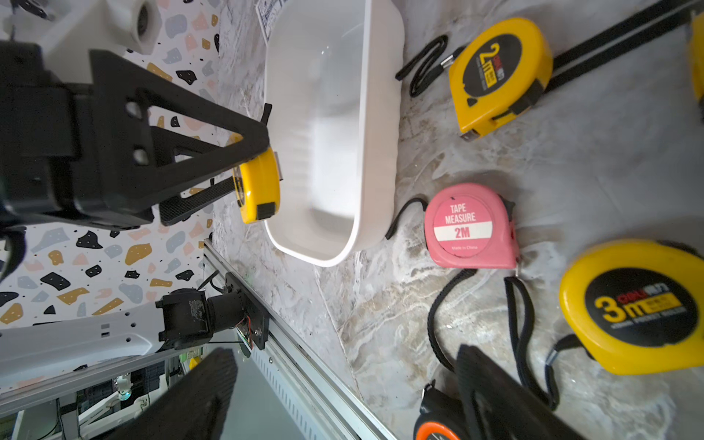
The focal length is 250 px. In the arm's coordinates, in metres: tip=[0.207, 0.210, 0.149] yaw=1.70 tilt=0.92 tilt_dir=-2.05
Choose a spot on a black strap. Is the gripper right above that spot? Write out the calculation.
Black strap: at (465, 274)
Going straight down, the gripper lands at: (480, 292)
Gap right in the picture ≈ -0.008 m
Gap up in the picture ≈ 0.012 m
Picture right, in the arm's axes = (cos(yaw), sin(yaw)) = (cos(1.70), sin(1.70)) = (-0.129, 0.992)
Picture up, in the arm's axes = (-sin(yaw), cos(yaw)) = (-0.992, -0.129)
Move = gap right × picture right + gap up × picture up = -0.008 × (-0.129, 0.992) + 0.012 × (-0.992, -0.129) = (-0.011, -0.009) m
Goal = tip + move = (0.207, 0.210) + (-0.011, -0.009) = (0.196, 0.201) m
Length of the move = √((-0.011)² + (-0.009)²) = 0.014 m
Lined up (within 0.02 m)? 0.014 < 0.02, so yes
